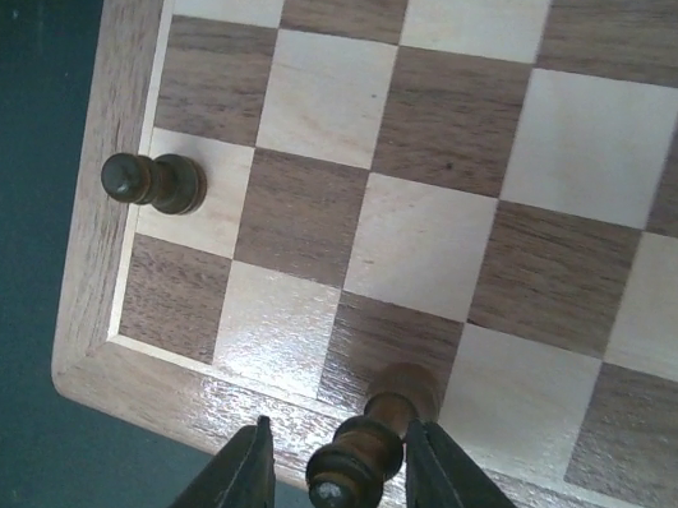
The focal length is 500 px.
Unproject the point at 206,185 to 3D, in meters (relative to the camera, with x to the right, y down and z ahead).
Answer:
(-0.035, -0.018, 0.132)

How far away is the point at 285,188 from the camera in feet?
0.416

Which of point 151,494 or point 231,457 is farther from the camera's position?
point 151,494

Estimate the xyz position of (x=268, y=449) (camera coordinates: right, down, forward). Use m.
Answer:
(-0.012, 0.034, 0.084)

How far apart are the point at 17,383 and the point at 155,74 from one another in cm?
12.8

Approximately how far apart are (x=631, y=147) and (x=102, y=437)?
182 millimetres

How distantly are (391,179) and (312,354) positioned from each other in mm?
48

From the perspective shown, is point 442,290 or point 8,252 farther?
point 8,252

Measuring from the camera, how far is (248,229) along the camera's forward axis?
5.10 inches

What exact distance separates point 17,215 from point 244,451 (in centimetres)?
15.1

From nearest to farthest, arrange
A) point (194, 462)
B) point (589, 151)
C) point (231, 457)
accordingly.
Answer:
1. point (231, 457)
2. point (589, 151)
3. point (194, 462)

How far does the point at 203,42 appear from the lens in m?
0.131

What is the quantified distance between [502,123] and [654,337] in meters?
0.057

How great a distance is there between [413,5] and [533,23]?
0.027 metres

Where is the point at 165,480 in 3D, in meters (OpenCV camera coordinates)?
(-0.060, 0.078, 0.166)

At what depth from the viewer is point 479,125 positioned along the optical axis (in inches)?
4.53

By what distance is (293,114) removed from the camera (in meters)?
0.125

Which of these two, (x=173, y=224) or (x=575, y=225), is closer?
(x=575, y=225)

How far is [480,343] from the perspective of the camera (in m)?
0.117

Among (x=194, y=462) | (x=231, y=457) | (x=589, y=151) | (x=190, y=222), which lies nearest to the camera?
(x=231, y=457)

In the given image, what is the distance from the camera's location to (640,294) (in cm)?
10.8

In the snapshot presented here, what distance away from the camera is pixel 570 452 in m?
0.113

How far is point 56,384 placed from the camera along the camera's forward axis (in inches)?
5.78
